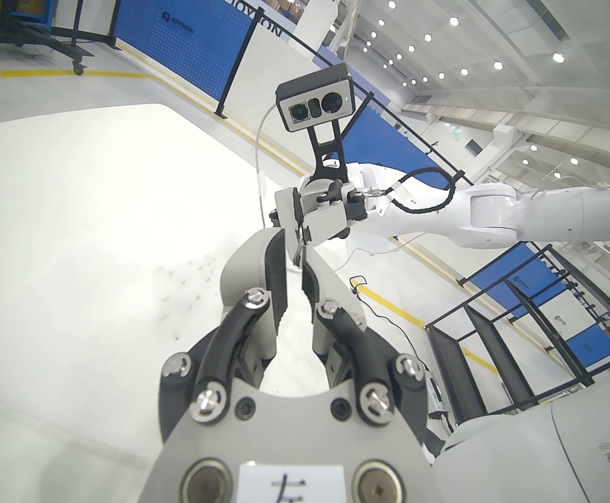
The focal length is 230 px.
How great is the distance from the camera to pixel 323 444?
5.4 centimetres

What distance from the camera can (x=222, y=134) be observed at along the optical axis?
2.517 m

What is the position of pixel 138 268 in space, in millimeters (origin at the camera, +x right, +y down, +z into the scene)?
(-171, 17, 242)

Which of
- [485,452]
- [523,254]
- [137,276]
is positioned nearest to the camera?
[137,276]

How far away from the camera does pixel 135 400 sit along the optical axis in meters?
0.171

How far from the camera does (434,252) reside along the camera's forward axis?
4.188 m

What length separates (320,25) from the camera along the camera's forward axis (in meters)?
4.099

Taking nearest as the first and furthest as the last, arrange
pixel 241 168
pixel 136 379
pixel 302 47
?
pixel 136 379 → pixel 241 168 → pixel 302 47

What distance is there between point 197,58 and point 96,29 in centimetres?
108.9

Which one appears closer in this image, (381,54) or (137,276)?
(137,276)

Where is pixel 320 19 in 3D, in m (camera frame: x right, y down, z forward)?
(0.458, -4.439, 4.048)

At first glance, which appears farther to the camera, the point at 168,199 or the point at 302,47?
the point at 302,47

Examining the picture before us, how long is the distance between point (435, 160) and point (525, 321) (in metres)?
5.148

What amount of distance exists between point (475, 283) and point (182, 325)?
18.000 ft

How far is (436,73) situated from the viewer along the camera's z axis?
5730 mm

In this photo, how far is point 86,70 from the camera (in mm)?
1769

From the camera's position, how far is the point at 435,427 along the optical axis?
1.349 meters

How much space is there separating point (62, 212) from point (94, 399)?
0.197 meters

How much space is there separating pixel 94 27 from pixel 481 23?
591.1cm

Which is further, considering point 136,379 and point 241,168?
point 241,168

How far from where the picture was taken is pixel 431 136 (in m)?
5.982

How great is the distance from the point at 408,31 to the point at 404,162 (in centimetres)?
473.7

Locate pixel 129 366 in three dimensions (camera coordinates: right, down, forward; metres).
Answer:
(-0.140, 0.095, 0.183)
